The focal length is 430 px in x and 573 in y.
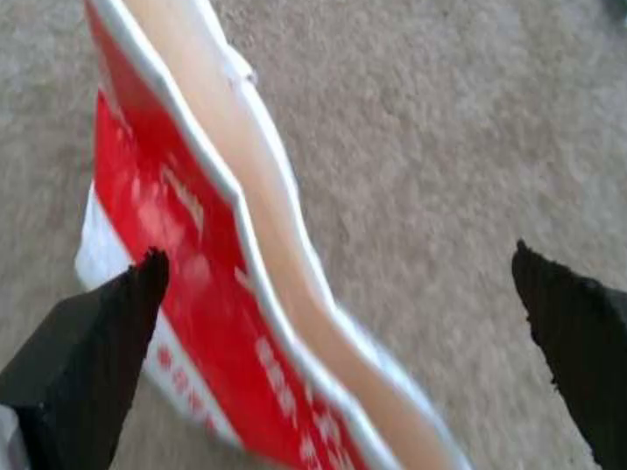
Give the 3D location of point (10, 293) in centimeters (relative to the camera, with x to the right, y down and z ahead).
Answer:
(-10.3, 1.5, 14.2)

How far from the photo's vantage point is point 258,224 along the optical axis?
9.0 cm

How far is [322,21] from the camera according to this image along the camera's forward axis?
0.747 feet

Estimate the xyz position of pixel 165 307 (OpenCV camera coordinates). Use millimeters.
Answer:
(-51, 19, 146)

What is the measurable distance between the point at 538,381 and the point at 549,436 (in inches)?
0.91

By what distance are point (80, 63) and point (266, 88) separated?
0.257 ft

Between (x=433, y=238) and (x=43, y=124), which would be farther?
(x=433, y=238)

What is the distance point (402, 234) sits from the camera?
0.224 meters

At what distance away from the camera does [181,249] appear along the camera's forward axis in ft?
0.463

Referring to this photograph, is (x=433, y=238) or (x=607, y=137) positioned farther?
(x=607, y=137)

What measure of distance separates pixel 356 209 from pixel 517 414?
0.122 metres

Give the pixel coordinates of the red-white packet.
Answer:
(238, 304)

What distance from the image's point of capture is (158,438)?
0.499 feet

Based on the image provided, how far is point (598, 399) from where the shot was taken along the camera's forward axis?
89 millimetres

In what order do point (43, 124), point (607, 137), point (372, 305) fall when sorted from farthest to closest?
point (607, 137) > point (372, 305) > point (43, 124)

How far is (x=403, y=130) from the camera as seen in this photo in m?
0.238

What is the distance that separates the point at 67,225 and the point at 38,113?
0.111 feet

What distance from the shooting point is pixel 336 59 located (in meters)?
0.227
